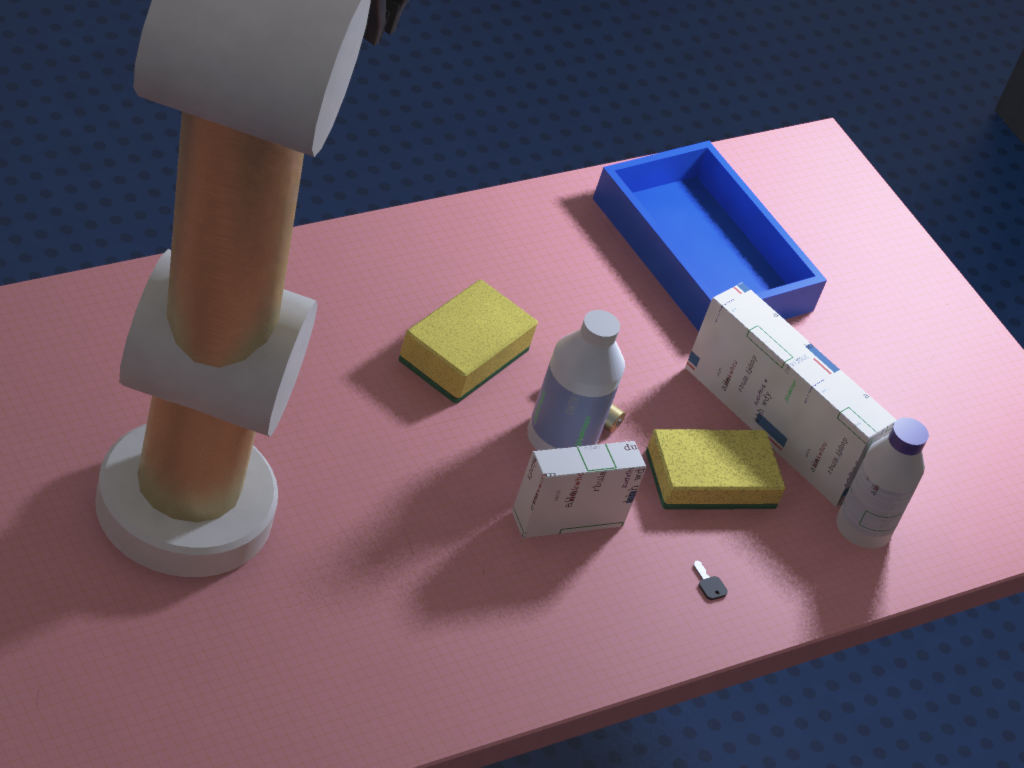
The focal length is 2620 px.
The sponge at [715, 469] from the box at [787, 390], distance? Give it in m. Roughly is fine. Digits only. 0.1
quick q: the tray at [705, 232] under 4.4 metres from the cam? yes
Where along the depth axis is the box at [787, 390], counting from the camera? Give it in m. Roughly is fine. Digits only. 2.2
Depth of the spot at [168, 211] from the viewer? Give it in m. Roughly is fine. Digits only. 3.4
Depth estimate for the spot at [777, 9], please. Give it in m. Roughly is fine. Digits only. 4.0
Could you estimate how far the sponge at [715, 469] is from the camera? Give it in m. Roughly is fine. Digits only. 2.2
